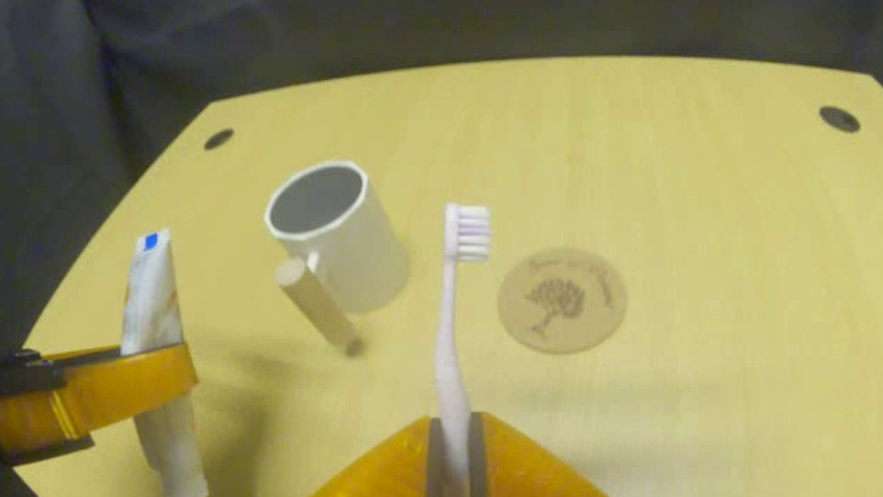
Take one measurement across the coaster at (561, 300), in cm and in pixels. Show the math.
Real size ≈ 9.9 cm
Edges: (498, 301), (627, 301)
Apparent size = 627 − 498 = 129 px
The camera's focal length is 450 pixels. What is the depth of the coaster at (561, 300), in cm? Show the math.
Distance = focal length × real size ÷ apparent size = 450 × 9.9 ÷ 129 = 34.5 cm
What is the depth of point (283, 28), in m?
0.66
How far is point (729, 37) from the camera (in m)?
0.47
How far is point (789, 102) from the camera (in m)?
0.43
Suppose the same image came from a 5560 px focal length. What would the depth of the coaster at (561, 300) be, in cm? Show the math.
Distance = focal length × real size ÷ apparent size = 5560 × 9.9 ÷ 129 = 426.7 cm
